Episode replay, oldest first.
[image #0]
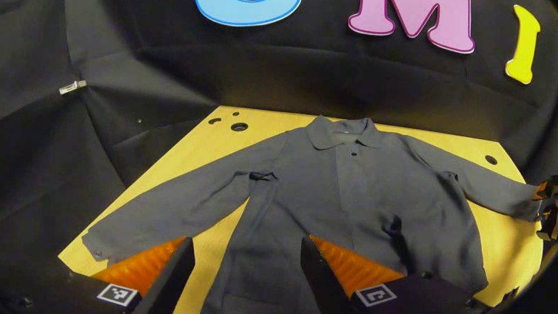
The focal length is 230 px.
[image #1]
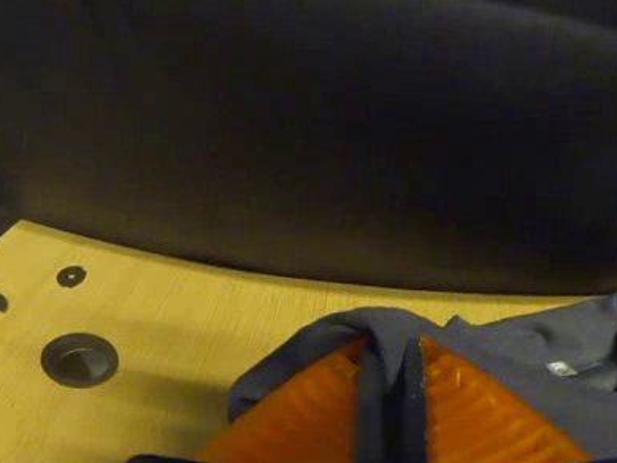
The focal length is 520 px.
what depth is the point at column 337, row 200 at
27.9 centimetres
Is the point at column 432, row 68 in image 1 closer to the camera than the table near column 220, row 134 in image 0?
yes
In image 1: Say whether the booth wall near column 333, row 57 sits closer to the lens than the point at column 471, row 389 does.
no
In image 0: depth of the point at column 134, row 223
34.7 centimetres
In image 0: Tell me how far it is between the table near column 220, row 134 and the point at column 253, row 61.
26.3 centimetres
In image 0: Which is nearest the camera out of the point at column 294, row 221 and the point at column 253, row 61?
the point at column 294, row 221
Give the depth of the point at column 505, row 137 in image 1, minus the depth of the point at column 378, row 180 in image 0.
-25.1 centimetres
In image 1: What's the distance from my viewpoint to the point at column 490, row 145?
22.6 centimetres
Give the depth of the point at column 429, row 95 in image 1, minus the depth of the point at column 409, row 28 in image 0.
-18.7 centimetres
